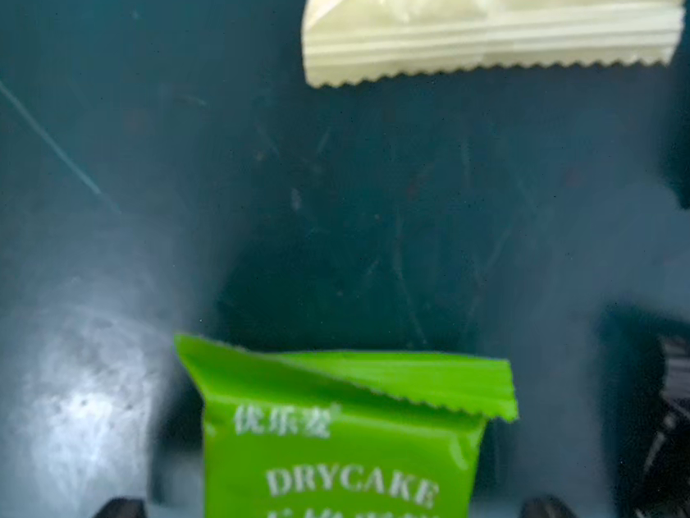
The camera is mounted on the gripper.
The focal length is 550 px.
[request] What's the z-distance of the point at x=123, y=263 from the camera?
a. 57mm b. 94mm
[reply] b. 94mm
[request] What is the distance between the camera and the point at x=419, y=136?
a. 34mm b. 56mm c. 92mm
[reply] c. 92mm
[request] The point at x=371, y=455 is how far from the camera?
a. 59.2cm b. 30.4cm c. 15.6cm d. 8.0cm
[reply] d. 8.0cm
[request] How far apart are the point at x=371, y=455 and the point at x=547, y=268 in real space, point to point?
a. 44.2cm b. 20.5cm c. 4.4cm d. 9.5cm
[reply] c. 4.4cm
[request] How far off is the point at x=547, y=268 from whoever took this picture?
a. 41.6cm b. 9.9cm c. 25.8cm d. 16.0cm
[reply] b. 9.9cm
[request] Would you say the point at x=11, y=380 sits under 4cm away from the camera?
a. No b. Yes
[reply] a. No
